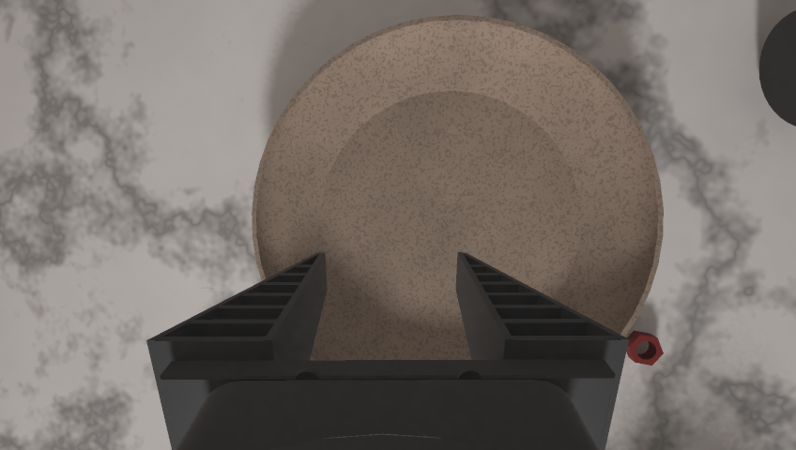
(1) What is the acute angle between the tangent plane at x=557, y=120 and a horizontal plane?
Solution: ~25 degrees
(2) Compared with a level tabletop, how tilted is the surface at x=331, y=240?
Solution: ~0 degrees
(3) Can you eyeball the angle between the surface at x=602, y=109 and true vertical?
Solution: ~45 degrees
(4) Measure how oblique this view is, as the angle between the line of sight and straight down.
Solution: ~7 degrees
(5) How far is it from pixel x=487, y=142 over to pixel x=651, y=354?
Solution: ~0.151 m
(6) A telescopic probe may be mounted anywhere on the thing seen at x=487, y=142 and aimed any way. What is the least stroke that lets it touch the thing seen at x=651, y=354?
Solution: ~0.023 m
